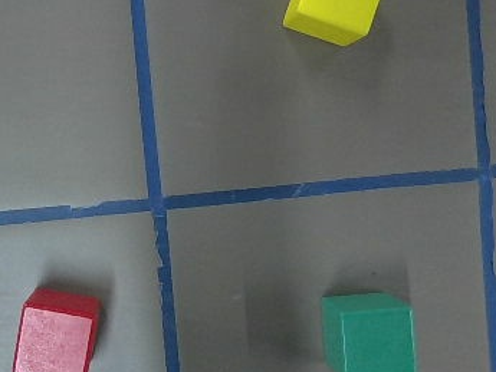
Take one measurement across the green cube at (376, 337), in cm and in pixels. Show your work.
Actual size ≈ 6.1 cm
Opposite edges: (323, 341), (412, 335)
Size in the image = √((412 - 323)² + (341 - 335)²) = 89 px
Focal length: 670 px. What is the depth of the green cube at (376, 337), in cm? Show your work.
Depth = focal length · actual size / size in the image = 670 · 6.1 / 89 = 45.9 cm
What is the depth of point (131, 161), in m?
0.483
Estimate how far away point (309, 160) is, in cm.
48.6
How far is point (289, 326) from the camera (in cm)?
48.9
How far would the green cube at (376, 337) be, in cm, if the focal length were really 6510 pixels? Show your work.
Depth = focal length · actual size / size in the image = 6510 · 6.1 / 89 = 446.2 cm
